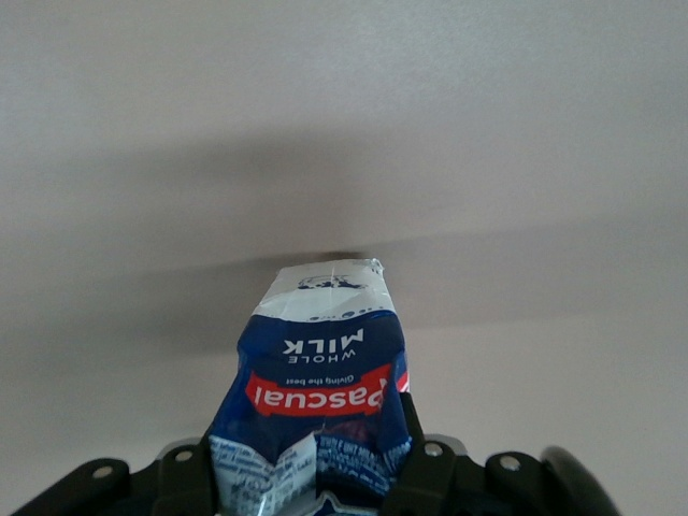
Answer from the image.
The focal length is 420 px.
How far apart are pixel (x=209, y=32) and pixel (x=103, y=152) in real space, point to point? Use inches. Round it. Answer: 4 inches
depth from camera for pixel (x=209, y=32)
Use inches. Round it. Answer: 11 inches
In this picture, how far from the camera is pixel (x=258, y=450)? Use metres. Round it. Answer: 0.12 metres
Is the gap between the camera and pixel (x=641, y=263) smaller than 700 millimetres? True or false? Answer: true
